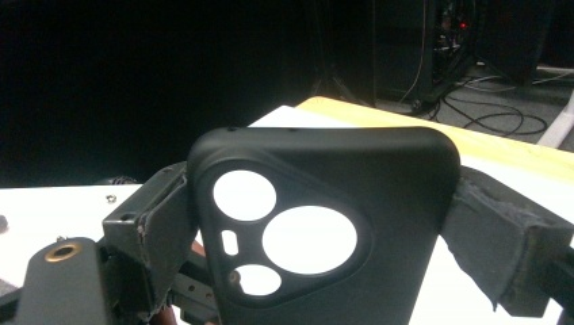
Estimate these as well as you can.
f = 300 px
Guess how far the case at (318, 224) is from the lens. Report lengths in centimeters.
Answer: The camera is 8.6 centimeters from the case at (318, 224).
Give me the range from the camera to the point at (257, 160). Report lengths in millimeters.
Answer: Depth: 78 millimeters.
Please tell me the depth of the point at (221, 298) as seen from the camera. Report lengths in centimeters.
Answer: The camera is 9.7 centimeters from the point at (221, 298).
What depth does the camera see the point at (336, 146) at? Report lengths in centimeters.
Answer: Approximately 7.8 centimeters.
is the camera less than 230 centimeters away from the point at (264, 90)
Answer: yes
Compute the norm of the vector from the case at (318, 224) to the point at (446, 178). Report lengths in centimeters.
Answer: About 3.8 centimeters apart.
